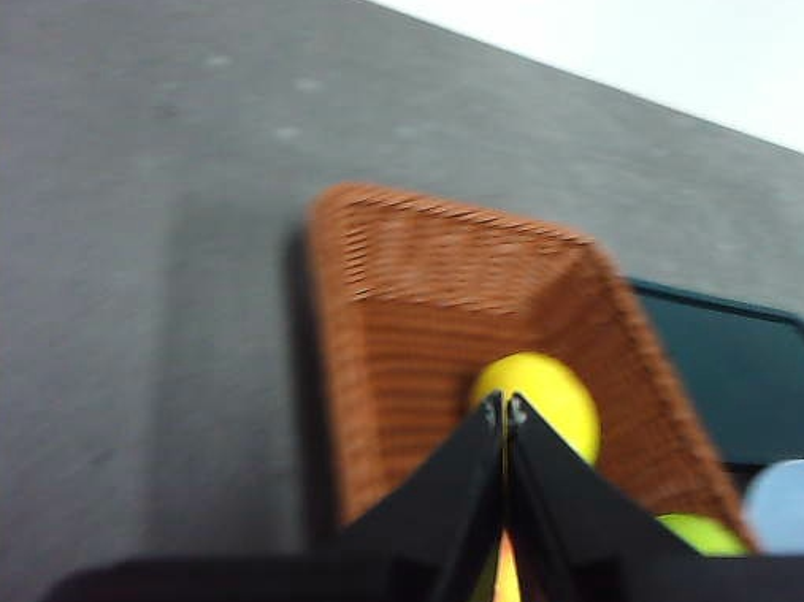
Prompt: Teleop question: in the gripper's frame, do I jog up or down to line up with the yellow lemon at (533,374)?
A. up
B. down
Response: B

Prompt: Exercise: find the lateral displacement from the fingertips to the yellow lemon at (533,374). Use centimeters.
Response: 1.3 cm to the right

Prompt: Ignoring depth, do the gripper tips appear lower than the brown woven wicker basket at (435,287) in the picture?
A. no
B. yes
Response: B

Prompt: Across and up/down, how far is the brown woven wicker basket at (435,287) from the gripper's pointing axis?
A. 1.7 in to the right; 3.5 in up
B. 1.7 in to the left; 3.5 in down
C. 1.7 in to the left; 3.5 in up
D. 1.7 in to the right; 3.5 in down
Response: B

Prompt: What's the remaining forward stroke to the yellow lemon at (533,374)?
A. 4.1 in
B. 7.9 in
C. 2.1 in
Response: B

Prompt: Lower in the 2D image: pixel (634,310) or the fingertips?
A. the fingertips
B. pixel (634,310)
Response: A

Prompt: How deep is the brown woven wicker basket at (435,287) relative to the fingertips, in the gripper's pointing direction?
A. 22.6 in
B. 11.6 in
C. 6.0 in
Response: B

